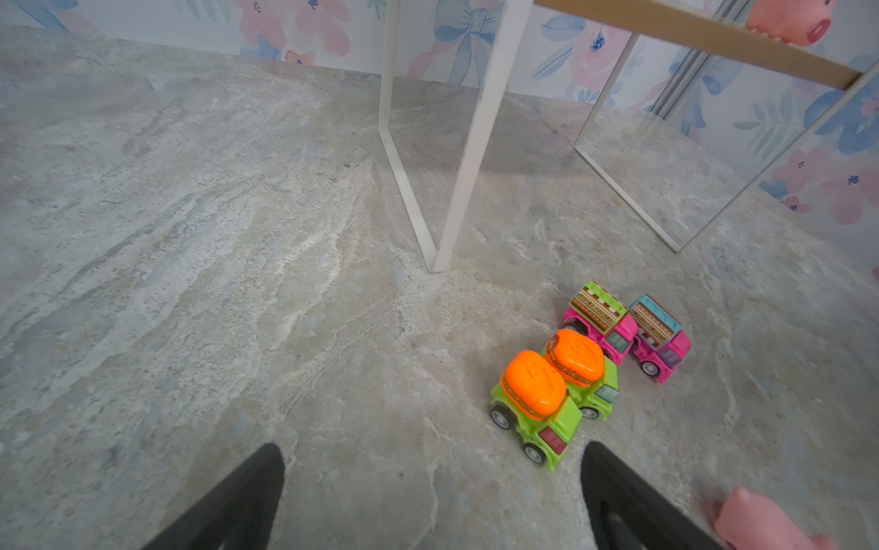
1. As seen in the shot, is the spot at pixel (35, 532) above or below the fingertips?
Below.
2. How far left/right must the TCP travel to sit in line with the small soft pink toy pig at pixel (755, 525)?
Right: 16.0 cm.
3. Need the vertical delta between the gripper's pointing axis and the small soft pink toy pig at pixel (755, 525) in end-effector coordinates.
Down: 8.0 cm.
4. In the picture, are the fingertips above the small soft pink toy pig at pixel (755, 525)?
Yes.
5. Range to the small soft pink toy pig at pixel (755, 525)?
15.1 cm.
